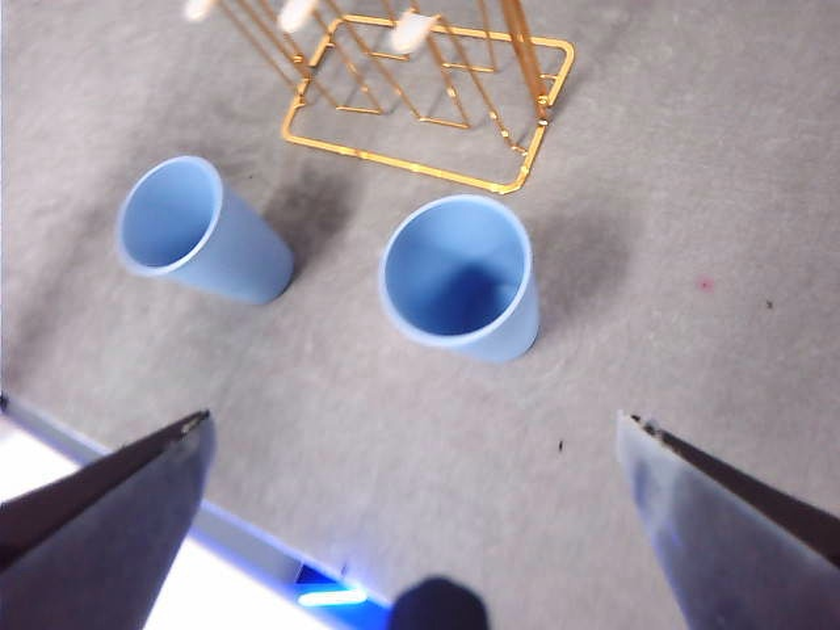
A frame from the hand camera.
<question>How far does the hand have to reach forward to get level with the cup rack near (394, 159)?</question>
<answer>Approx. 36.8 cm.</answer>
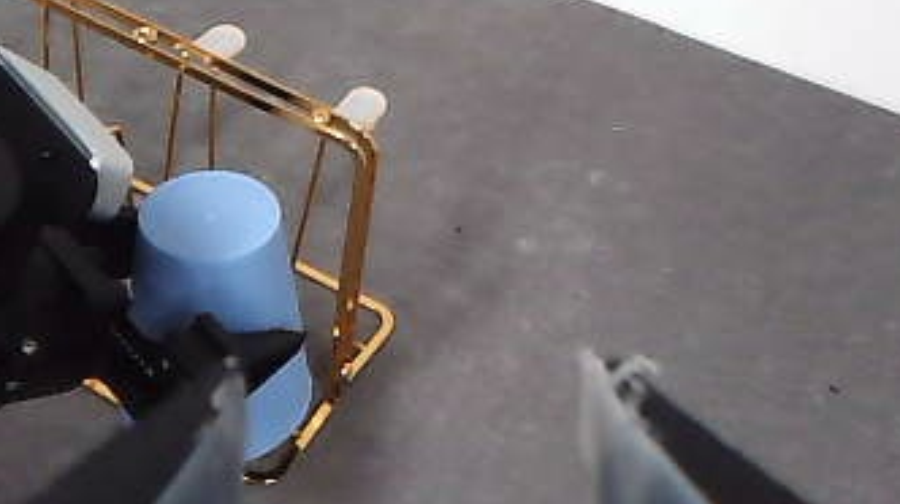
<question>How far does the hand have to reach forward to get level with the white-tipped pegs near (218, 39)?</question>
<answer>Approx. 41.8 cm.</answer>
